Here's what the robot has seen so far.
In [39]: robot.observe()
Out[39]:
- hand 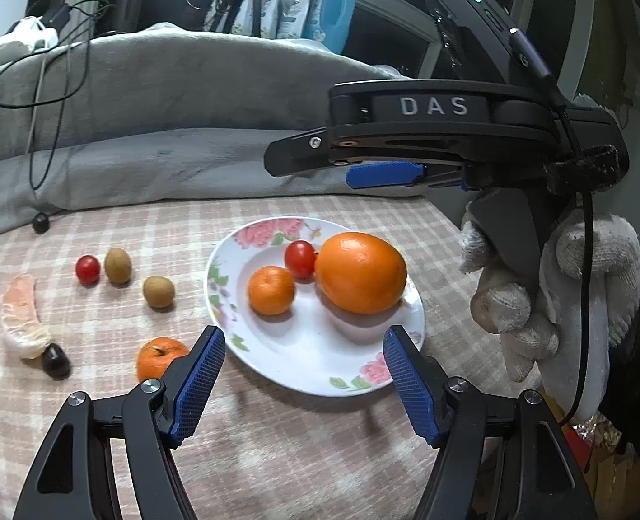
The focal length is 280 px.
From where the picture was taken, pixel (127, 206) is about 26.2cm away.
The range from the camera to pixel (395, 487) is 13.4cm.
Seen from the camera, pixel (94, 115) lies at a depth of 21.0cm.
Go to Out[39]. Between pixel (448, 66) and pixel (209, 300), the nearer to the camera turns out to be pixel (209, 300).
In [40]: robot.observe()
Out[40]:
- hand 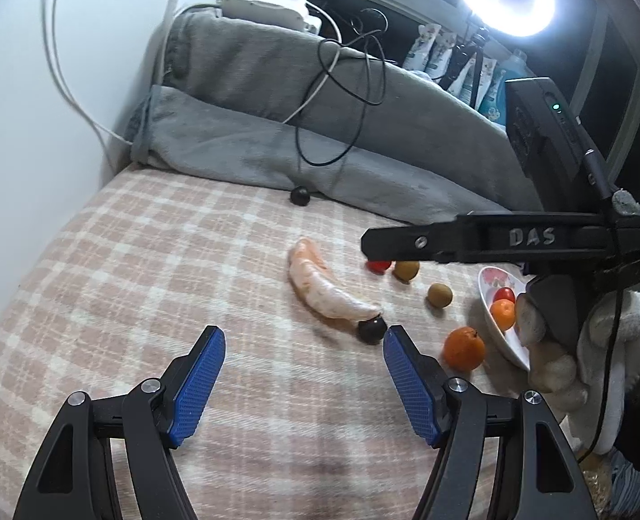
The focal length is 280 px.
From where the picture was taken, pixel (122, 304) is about 15.7cm away.
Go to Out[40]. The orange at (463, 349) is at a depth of 20.4cm.
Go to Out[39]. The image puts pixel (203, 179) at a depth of 29.6cm.
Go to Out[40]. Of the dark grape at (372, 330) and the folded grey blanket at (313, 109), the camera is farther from the folded grey blanket.
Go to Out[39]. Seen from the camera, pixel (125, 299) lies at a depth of 18.4cm.
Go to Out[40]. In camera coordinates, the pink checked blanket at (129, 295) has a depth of 16.4cm.
